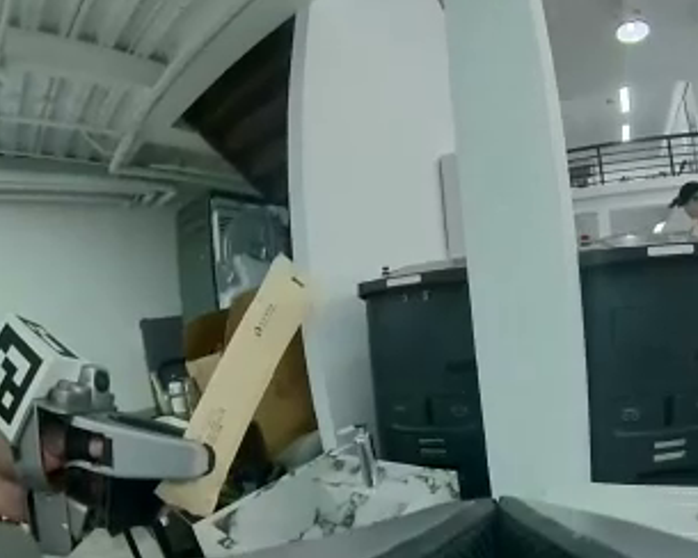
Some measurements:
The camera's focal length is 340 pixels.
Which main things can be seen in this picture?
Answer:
A gripper, a long tan cardboard piece, dark bins, a pale post, a railing and ceiling lights
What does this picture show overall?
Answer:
A gripper is by a long tan cardboard piece in a cluttered indoor space, with large dark bins behind a pale post and part of a person at the right edge.
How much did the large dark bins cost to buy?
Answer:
Can't tell from the photo
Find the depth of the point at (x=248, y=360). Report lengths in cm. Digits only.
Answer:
28.0
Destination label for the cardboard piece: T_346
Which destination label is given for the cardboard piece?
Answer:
T_346
